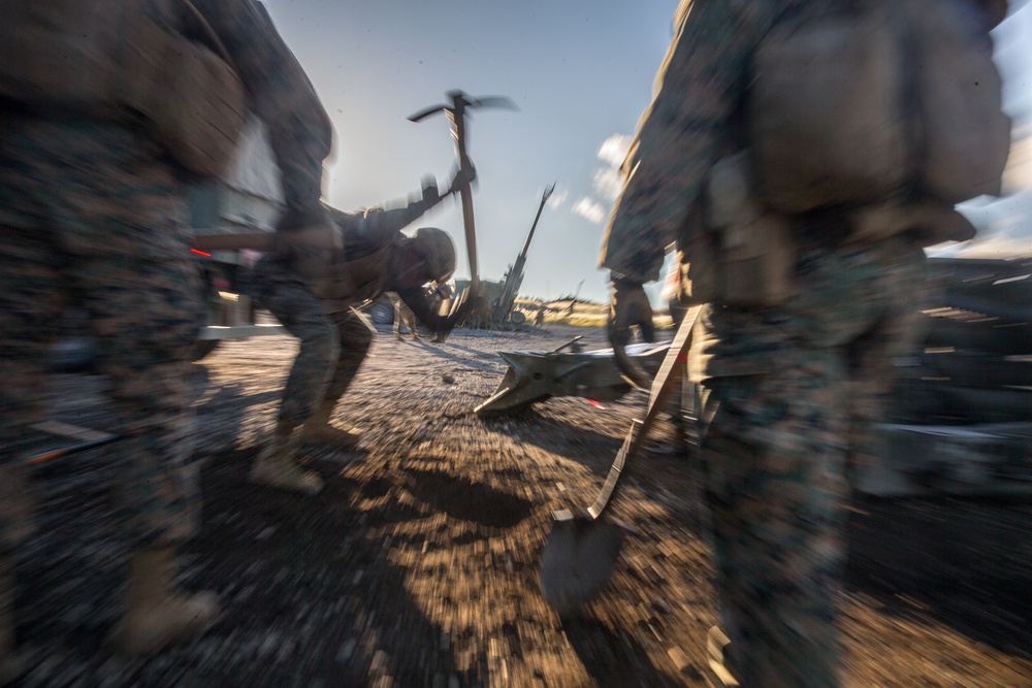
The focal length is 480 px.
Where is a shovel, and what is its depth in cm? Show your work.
Pixel: (589, 532)
Endpoints: (554, 609), (697, 309)
Size in the image = sqrt((697 - 554)^2 + (609 - 309)^2) = 332 px
Actual size ≈ 83.9 cm
Depth = focal length * actual size / size in the image = 480 * 83.9 / 332 = 121.3 cm
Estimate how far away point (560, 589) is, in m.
1.148
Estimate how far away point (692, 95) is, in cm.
81.9
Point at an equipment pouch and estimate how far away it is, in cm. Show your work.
Pixel: (183, 95)
Endpoints: (133, 14), (228, 165)
Size in the image = sqrt((228 - 133)^2 + (165 - 14)^2) = 178 px
Actual size ≈ 32.2 cm
Depth = focal length * actual size / size in the image = 480 * 32.2 / 178 = 86.8 cm
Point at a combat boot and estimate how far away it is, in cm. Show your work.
Pixel: (159, 607)
Endpoints: (159, 651), (160, 547)
Size in the image = sqrt((160 - 159)^2 + (651 - 547)^2) = 104 px
Actual size ≈ 20.4 cm
Depth = focal length * actual size / size in the image = 480 * 20.4 / 104 = 94.2 cm
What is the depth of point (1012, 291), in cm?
189.5
